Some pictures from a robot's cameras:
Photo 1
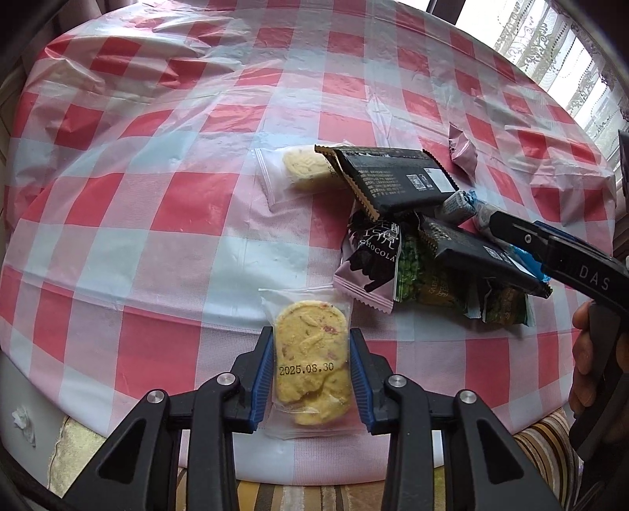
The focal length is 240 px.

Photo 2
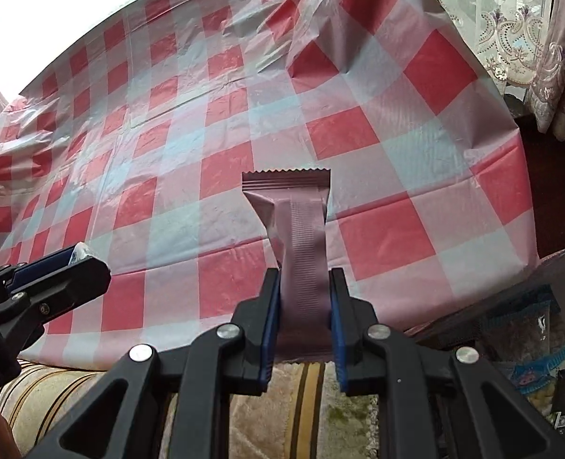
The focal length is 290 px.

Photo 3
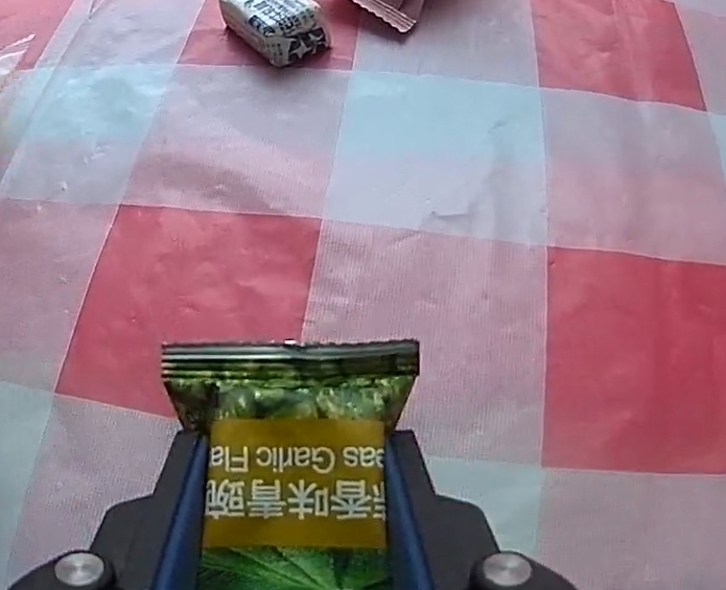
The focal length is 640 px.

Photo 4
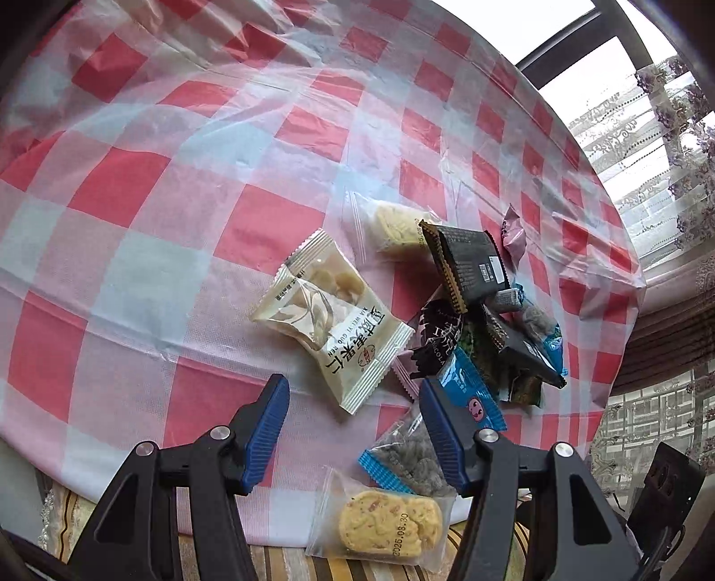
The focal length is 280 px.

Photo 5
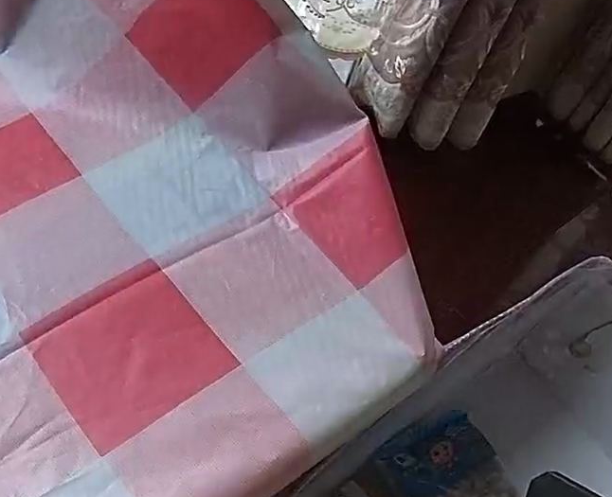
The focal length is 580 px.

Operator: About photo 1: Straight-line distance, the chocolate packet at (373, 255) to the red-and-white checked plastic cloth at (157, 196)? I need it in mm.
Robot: approximately 160 millimetres
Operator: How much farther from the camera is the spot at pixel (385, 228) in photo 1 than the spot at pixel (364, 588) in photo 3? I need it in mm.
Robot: 30 millimetres
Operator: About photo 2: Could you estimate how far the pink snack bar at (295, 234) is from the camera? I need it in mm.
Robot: approximately 112 millimetres
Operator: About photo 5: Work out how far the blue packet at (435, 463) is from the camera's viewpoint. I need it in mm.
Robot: approximately 310 millimetres
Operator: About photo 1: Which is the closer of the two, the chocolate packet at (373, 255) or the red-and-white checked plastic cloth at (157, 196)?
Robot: the chocolate packet
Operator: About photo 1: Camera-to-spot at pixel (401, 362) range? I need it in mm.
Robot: approximately 130 millimetres
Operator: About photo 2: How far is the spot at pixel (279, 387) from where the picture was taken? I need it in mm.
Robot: approximately 144 millimetres
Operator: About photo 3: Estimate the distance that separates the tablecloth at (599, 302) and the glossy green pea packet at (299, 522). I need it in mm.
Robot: approximately 88 millimetres
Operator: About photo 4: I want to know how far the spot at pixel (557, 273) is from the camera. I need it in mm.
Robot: approximately 363 millimetres
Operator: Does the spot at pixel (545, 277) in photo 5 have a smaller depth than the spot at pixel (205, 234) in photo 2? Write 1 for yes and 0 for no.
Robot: 0
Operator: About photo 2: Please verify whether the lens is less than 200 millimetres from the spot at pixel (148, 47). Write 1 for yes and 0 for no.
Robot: 0
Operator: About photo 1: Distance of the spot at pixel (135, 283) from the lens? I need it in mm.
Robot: approximately 126 millimetres
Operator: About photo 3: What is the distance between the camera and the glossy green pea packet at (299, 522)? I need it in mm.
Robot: approximately 106 millimetres
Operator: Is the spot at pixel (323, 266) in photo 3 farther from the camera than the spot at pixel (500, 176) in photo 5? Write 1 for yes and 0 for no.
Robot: 0
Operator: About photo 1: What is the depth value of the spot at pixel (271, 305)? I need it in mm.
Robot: approximately 128 millimetres
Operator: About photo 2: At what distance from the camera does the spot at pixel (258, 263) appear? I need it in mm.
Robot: approximately 208 millimetres
